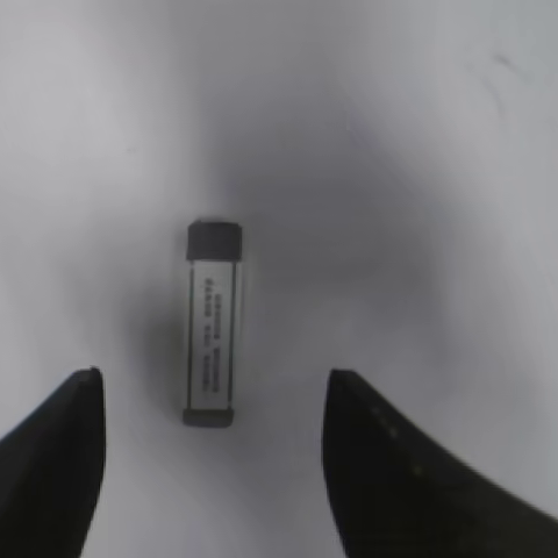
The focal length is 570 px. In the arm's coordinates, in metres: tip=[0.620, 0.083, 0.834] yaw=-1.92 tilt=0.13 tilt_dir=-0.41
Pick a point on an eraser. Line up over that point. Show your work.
Eraser: pixel (215, 320)
Going straight down, the gripper lands at: (210, 343)
Gap right in the image ≈ 0.002 m
Gap up in the image ≈ 0.007 m
Image right, in the arm's axes = (cos(yaw), sin(yaw)) = (cos(-1.92), sin(-1.92)) = (-0.342, -0.940)
Image up, in the arm's axes = (-sin(yaw), cos(yaw)) = (0.940, -0.342)
Move = gap right * image right + gap up * image up = 0.002 * (-0.342, -0.940) + 0.007 * (0.940, -0.342) = (0.006, -0.004) m
Goal = tip + move = (0.620, 0.083) + (0.006, -0.004) = (0.626, 0.079) m
Length of the move = sqrt(0.006^2 + (-0.004)^2) = 0.007 m
Lined up before moving (within 0.02 m)? 0.007 < 0.02, so yes
